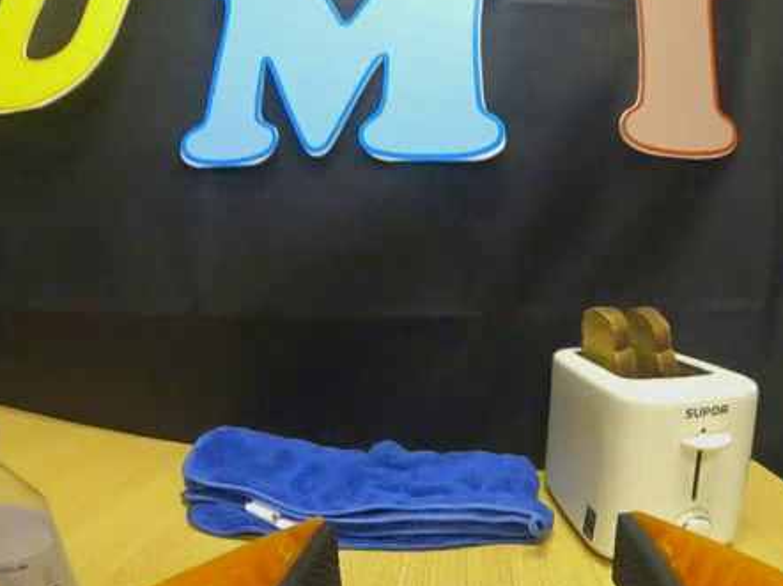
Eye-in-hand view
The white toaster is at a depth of 355 millimetres.
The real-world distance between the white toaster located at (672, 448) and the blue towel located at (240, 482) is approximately 349 millimetres.
